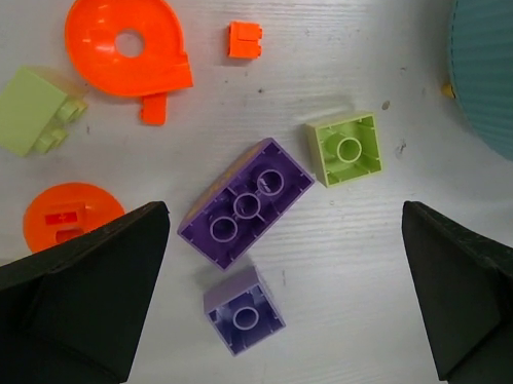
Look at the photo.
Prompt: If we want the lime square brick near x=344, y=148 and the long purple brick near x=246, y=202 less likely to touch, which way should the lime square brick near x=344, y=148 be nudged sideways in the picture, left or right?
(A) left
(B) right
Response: (B) right

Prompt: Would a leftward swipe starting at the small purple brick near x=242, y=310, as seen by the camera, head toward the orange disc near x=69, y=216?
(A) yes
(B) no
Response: (A) yes

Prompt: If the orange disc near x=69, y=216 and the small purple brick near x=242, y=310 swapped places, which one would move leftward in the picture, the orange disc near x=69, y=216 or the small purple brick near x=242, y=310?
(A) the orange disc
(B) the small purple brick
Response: (B) the small purple brick

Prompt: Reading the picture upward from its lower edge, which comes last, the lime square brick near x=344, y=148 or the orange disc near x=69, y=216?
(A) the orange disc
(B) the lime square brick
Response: (B) the lime square brick

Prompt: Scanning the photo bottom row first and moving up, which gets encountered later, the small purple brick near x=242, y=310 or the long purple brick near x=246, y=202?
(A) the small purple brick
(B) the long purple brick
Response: (B) the long purple brick

